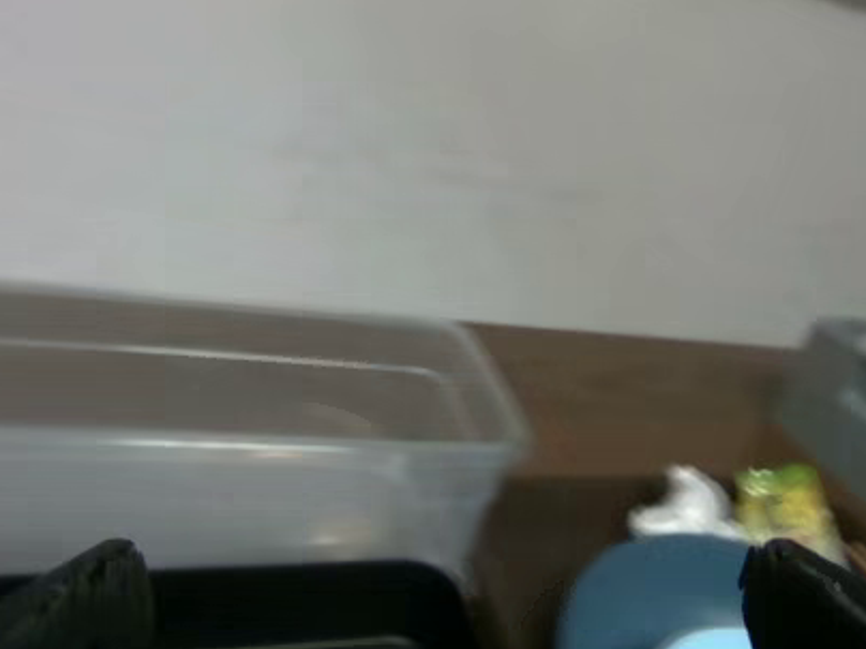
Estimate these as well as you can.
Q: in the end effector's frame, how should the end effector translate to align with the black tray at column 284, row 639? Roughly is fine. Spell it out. seven centimetres left; nineteen centimetres down
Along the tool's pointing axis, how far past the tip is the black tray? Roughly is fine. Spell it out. fifteen centimetres
